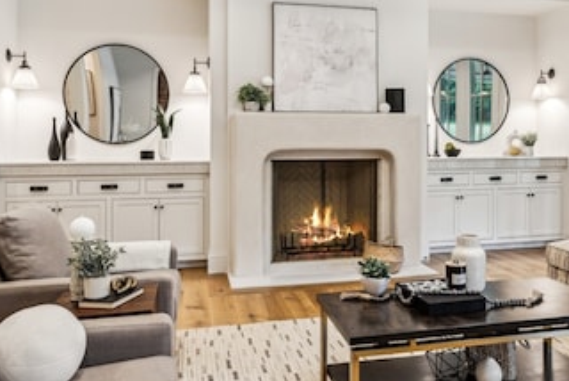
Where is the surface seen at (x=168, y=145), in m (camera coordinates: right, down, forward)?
(-1.05, -0.43, 5.55)

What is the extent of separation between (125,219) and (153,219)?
0.23 meters

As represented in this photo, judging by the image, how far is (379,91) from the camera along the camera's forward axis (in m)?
5.19

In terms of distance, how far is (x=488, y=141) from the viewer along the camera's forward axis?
6.32 metres

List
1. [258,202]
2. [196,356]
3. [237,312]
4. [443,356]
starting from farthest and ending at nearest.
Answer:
[258,202], [237,312], [196,356], [443,356]

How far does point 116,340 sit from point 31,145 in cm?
395

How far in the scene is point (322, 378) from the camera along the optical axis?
9.30 feet

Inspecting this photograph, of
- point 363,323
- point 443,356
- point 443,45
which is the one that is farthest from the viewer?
point 443,45

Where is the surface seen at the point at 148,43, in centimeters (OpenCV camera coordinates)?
(-128, -141, 568)

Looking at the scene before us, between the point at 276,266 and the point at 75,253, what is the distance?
8.60 ft

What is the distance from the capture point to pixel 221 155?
513cm

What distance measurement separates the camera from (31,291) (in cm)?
271

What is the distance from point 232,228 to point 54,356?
3041mm

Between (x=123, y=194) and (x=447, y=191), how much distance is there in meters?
2.99

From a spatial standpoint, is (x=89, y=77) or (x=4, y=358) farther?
(x=89, y=77)

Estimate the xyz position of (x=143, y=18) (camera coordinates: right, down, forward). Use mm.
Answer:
(-1327, -1638, 5646)

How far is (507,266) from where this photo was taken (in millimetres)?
5165

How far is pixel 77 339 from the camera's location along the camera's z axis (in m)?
1.99

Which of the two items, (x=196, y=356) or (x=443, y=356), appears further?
(x=196, y=356)

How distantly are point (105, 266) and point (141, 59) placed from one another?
3.54m

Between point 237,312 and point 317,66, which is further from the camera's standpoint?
point 317,66

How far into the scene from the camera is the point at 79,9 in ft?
18.2

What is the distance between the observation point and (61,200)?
16.7ft
